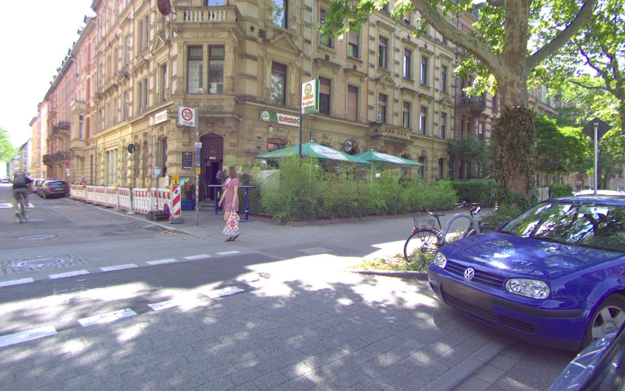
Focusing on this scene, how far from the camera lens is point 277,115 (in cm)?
1772

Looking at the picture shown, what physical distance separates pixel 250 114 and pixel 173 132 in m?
3.94

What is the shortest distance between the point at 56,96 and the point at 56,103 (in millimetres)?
1028

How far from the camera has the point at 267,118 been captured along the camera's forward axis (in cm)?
1732

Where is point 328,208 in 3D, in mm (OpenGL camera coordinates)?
(537, -408, -12261)

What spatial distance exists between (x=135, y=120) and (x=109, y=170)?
8168mm

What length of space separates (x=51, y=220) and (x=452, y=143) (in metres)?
28.6

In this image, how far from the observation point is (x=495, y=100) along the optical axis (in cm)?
3800

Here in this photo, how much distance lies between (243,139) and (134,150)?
10.2 meters

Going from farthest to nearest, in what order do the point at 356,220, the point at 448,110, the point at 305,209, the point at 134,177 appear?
the point at 448,110 → the point at 134,177 → the point at 356,220 → the point at 305,209

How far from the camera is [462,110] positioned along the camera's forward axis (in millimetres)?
31358

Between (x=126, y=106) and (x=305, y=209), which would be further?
(x=126, y=106)

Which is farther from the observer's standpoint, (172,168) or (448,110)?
(448,110)

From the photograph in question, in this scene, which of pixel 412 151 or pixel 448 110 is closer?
pixel 412 151

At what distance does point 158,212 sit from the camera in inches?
494

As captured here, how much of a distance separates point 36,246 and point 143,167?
14.8 metres

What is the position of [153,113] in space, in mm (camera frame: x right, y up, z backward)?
(-8724, 4294, -19007)

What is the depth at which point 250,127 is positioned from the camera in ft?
55.4

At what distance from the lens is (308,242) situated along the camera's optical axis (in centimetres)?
866

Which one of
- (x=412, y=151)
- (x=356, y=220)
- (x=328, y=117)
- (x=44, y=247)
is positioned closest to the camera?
(x=44, y=247)

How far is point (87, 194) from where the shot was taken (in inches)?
838

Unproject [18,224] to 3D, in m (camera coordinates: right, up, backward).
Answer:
(-9.62, -0.93, -11.25)

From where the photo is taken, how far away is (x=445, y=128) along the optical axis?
100 ft
